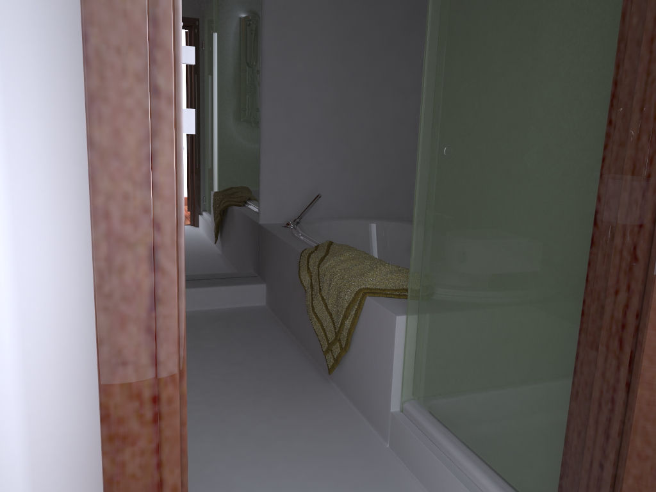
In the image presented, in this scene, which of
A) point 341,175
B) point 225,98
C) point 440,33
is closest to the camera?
point 440,33

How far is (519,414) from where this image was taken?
135 cm

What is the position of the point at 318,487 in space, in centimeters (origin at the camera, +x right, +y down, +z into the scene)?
(-3, 70, 165)

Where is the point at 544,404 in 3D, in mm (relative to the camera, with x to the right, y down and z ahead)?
(483, 353, 1267)

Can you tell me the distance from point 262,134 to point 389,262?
1.07 meters

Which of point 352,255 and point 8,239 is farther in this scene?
point 352,255

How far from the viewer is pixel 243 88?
3190 mm

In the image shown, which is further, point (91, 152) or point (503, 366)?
point (503, 366)

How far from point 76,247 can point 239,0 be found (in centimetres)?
284

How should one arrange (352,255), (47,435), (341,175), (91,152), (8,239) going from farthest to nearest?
(341,175), (352,255), (47,435), (8,239), (91,152)

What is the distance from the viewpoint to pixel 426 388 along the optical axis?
1.75m

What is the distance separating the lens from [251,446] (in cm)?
185

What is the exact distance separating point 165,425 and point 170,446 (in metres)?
0.03

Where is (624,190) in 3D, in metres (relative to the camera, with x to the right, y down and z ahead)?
(0.47, -0.09, 0.90)

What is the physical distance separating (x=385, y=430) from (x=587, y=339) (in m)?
1.02

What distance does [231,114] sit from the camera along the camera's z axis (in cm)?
320

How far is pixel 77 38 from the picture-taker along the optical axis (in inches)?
21.8

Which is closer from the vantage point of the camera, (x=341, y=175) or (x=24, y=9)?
(x=24, y=9)

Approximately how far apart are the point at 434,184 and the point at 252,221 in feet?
6.10

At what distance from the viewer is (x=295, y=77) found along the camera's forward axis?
10.8 feet

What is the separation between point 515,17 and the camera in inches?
51.6

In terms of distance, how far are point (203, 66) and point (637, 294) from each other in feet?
8.89

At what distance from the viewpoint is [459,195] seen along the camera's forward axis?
61.0 inches
